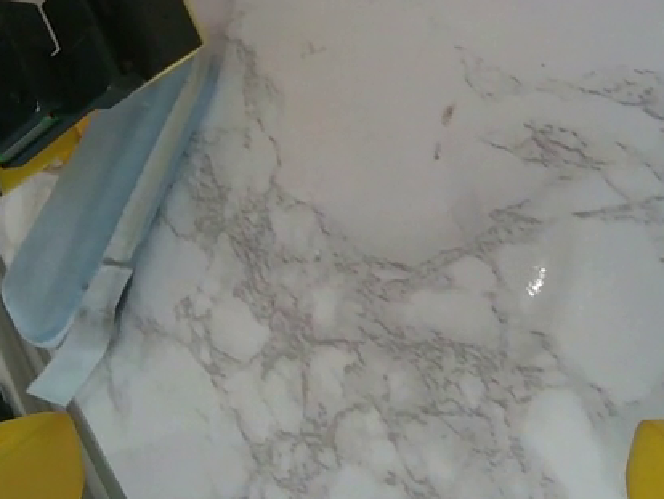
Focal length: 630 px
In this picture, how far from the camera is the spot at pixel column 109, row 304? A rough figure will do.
32 centimetres

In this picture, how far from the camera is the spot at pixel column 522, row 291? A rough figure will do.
19 centimetres

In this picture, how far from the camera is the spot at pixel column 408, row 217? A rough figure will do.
22 centimetres

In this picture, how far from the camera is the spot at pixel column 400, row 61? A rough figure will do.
25 centimetres

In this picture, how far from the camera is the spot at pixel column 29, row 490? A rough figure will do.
8 centimetres

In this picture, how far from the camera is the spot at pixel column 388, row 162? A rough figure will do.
24 centimetres

